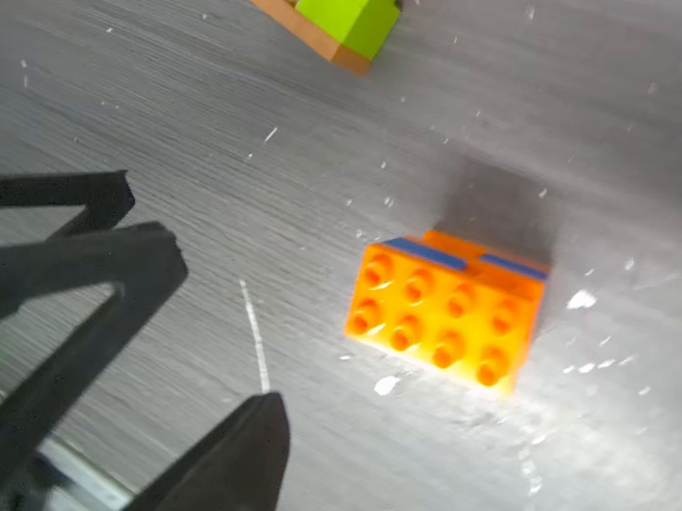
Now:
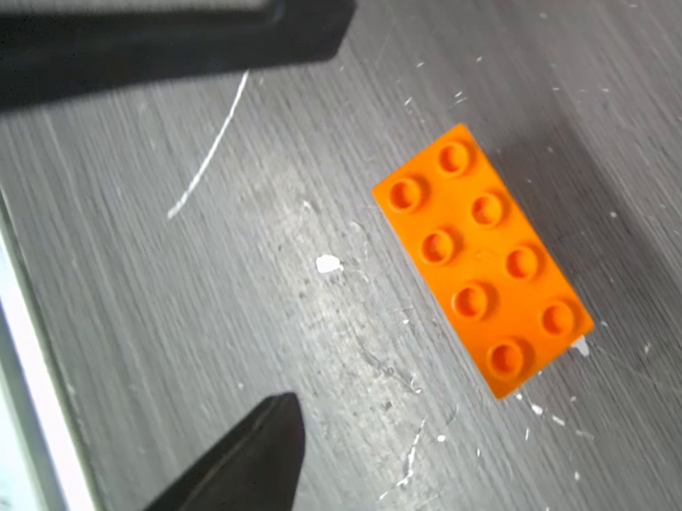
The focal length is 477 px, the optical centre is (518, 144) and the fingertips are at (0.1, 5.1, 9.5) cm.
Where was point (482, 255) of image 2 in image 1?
[433, 319]
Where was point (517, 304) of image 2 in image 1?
[473, 332]
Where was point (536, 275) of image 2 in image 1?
[471, 303]
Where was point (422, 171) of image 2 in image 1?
[364, 296]
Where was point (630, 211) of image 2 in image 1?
[551, 181]
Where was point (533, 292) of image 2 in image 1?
[477, 316]
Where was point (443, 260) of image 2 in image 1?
[413, 342]
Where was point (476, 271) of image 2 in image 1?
[436, 332]
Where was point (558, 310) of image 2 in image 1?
[499, 314]
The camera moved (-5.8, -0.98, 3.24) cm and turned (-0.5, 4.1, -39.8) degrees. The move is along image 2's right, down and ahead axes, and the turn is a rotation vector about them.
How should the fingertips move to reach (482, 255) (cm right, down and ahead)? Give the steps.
In image 1: (433, 319)
Lens distortion: small
Without the rotation = (433, 319) rotated by (0.5, -4.1, 39.8) degrees = (307, 210)
Parallax in x = 307 - 482 = -175 px
Pixels from centre = 307 - 518 = -211 px
Depth = (focal length * move right - pixels from centre * move ahead) / parallax = (477 * (-5.8) - (-211) * 3.24) / (-175) = (-2766.6 - (-683.64)) / (-175) = -2082.96 / (-175) = 11.9 cm
Right of the camera: about -0.9 cm
Down from the camera: about 2.6 cm
From the fingertips = (right, down, depth) - fingertips = (-0.9, 2.6, 11.9) - (0.1, 5.1, 9.5) = (-1.0, -2.5, 2.4) cm
Is that point where the fingertips would close? no
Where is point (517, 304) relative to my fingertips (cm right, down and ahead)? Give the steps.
In image 1: (473, 332)
Lens distortion: small
Without the rotation = (473, 332) rotated by (0.5, -4.1, 39.8) degrees = (330, 246)
Parallax in x = 330 - 517 = -187 px
Pixels from centre = 330 - 518 = -188 px
Depth = (focal length * move right - pixels from centre * move ahead) / parallax = (477 * (-5.8) - (-188) * 3.24) / (-187) = (-2766.6 - (-609.12)) / (-187) = -2157.48 / (-187) = 11.5 cm
Right of the camera: about 0.0 cm
Down from the camera: about 3.6 cm
From the fingertips = (right, down, depth) - fingertips = (0.0, 3.6, 11.5) - (0.1, 5.1, 9.5) = (-0.1, -1.5, 2.0) cm
Is that point where the fingertips would close? no
